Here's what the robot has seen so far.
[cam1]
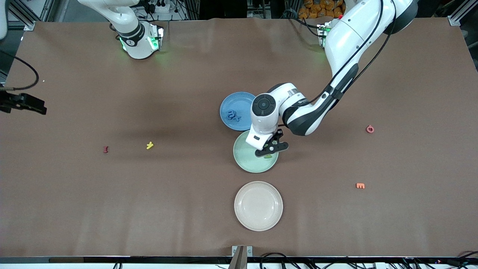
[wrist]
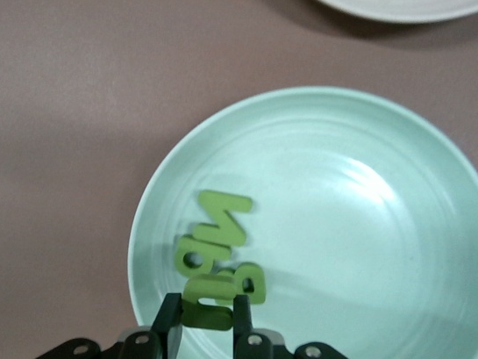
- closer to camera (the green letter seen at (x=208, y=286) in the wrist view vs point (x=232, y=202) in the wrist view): The green letter seen at (x=208, y=286) in the wrist view
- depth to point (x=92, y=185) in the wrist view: 8.5 inches
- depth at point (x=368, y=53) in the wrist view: 7.8 inches
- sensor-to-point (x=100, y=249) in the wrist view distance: 8.5 inches
